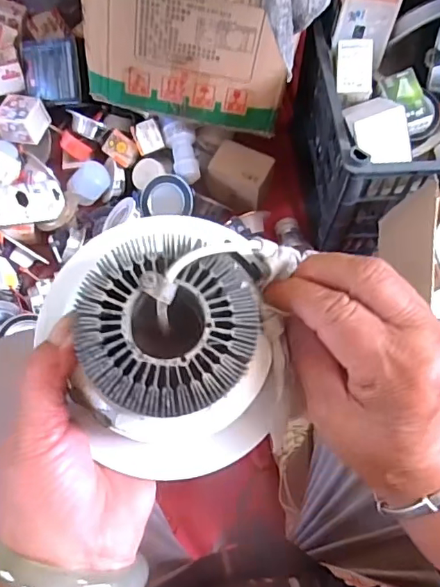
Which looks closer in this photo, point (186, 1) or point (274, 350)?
point (274, 350)

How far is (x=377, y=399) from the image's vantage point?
21.6cm

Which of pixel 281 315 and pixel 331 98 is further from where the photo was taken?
pixel 331 98

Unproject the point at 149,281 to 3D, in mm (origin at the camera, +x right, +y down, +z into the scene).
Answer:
(-30, -5, 219)

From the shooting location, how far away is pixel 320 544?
1.360 ft

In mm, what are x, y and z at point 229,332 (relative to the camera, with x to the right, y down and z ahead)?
(4, 16, 220)

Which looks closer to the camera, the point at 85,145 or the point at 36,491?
the point at 36,491

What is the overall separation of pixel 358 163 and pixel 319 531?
47.9 centimetres

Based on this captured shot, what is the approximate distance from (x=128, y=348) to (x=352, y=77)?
689 mm

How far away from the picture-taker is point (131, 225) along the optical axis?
0.28 meters

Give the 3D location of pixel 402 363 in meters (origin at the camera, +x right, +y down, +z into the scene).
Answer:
(0.073, 0.028, 0.208)

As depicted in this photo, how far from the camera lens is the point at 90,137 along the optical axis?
3.164ft

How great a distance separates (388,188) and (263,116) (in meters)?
0.25

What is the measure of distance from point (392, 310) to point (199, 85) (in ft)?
2.35

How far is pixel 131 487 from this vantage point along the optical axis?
0.823ft

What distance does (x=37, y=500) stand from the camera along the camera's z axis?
0.726 ft

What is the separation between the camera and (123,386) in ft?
0.70

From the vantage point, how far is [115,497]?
0.805 feet

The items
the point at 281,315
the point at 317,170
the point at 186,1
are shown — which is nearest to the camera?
the point at 281,315

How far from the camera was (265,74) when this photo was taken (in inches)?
32.60

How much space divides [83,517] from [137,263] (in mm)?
114

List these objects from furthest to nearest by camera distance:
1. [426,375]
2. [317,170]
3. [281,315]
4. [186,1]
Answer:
[317,170]
[186,1]
[281,315]
[426,375]

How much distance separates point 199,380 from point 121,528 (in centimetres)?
8.5
